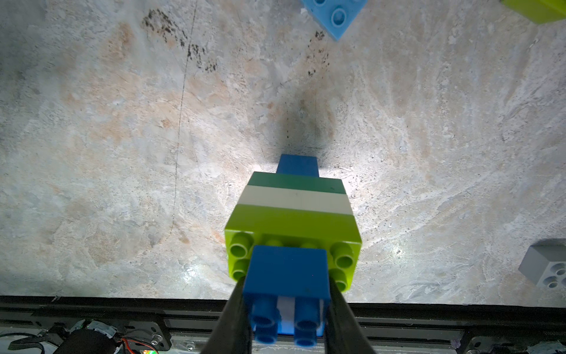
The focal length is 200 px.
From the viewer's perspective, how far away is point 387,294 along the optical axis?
0.781 feet

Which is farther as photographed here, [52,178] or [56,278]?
[56,278]

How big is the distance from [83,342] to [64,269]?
0.098m

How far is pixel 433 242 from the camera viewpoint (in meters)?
0.203

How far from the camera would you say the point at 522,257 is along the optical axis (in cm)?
20.4

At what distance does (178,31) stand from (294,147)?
4.53 inches

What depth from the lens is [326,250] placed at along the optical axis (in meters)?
0.083

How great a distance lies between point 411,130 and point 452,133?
33mm

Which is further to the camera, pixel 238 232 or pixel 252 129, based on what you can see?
pixel 252 129

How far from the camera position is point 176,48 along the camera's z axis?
0.146 m

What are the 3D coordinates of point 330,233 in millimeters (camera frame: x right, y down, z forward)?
(20, 25, 92)

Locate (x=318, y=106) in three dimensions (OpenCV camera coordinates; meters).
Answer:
(0.024, -0.050, 0.156)

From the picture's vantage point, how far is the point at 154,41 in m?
0.145

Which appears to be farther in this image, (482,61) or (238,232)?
(482,61)

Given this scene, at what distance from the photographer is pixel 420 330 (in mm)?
258

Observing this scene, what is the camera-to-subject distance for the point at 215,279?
0.247 m

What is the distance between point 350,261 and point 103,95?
217 millimetres

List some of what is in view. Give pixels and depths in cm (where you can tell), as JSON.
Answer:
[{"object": "green block", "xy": [294, 220], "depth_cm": 9.7}, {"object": "dark blue brick", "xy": [287, 273], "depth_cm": 7.6}, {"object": "grey brick", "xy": [545, 267]}]
